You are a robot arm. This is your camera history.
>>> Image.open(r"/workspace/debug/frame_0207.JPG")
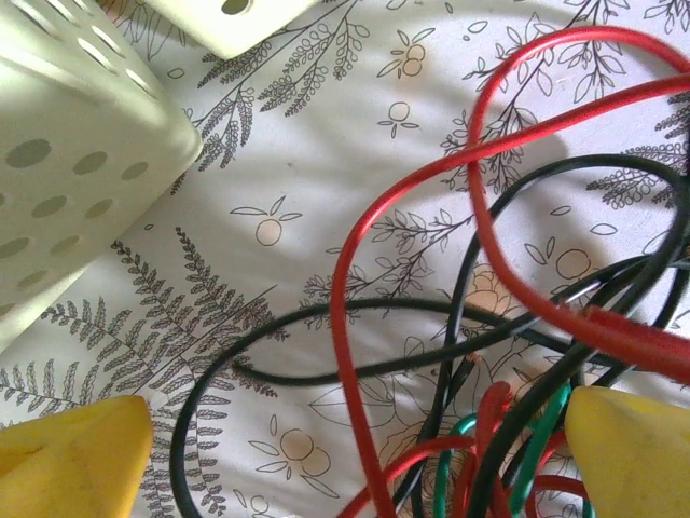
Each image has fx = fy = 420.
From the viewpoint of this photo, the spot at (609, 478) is 3.1 inches away.
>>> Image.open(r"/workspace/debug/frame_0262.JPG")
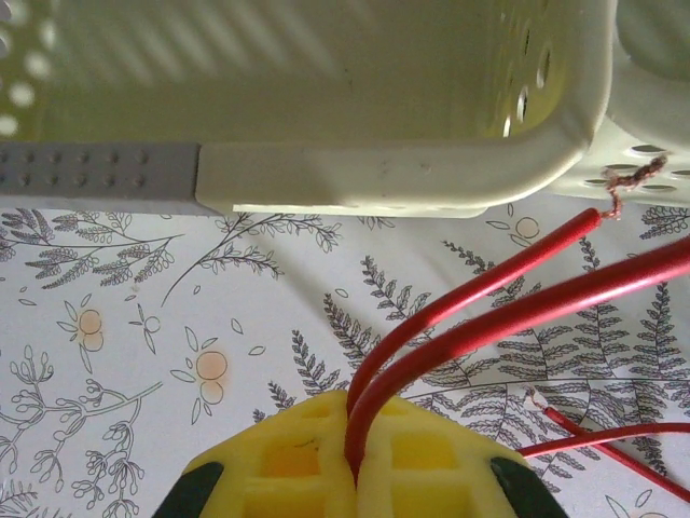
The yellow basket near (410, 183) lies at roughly 2.5 inches from the camera.
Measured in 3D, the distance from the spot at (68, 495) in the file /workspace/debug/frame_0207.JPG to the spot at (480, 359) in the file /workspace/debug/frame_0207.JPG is 3.9 inches.
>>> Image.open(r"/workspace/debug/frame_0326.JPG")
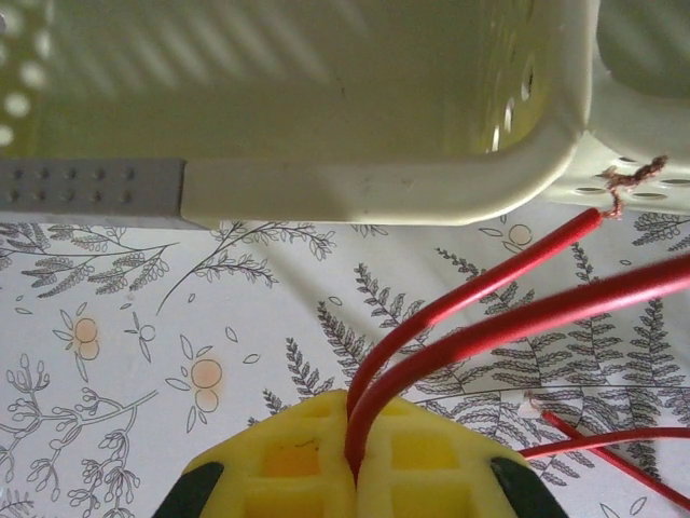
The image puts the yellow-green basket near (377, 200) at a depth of 2.6 inches.
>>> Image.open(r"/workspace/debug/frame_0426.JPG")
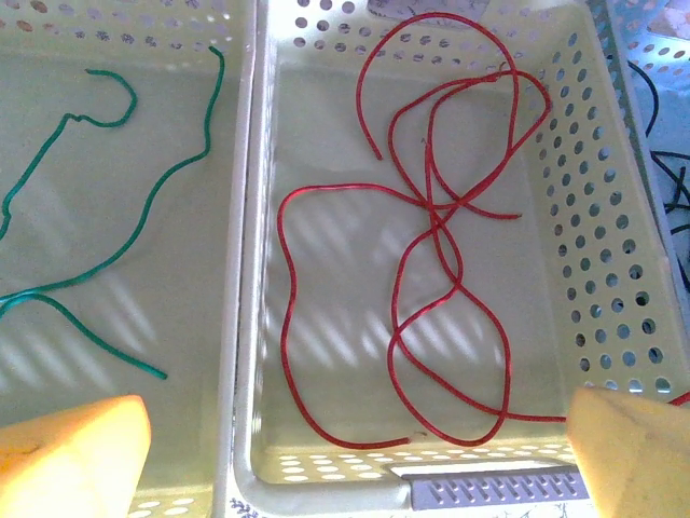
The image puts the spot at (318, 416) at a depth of 9.2 inches.
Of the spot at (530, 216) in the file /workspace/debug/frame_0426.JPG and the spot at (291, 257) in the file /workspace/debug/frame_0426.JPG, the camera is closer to the spot at (291, 257) in the file /workspace/debug/frame_0426.JPG.
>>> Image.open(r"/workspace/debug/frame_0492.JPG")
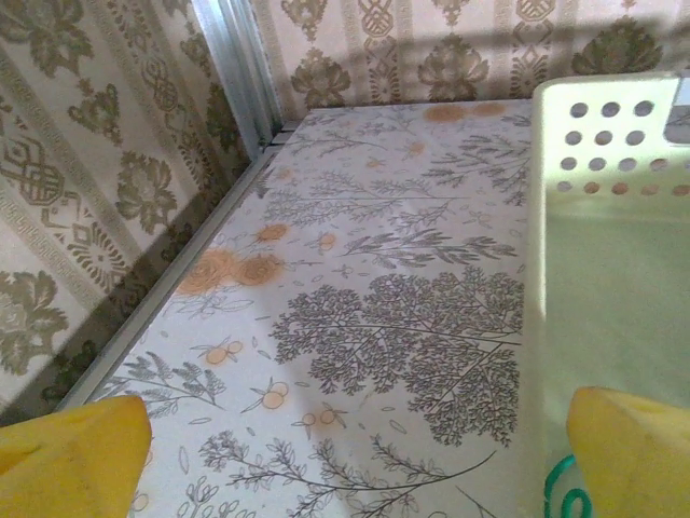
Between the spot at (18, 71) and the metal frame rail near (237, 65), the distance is 8.8 inches.
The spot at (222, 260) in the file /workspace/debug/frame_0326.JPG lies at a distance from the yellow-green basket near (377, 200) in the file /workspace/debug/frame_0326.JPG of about 4.4 inches.
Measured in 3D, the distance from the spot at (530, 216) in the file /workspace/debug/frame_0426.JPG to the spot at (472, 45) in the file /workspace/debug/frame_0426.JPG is 5.1 inches.
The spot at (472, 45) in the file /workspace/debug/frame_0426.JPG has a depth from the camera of 11.8 inches.
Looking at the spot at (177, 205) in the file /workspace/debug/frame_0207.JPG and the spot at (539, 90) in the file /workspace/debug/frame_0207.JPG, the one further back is the spot at (177, 205) in the file /workspace/debug/frame_0207.JPG.
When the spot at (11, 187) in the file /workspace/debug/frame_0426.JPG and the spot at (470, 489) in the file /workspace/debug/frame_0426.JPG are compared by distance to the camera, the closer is the spot at (470, 489) in the file /workspace/debug/frame_0426.JPG.
